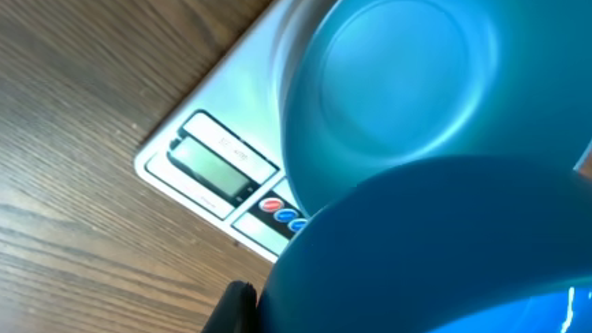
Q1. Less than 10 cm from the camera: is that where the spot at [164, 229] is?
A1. no

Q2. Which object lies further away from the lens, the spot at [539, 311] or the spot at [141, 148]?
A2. the spot at [141, 148]

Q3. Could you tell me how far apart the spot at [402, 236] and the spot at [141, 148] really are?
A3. 24.1 cm

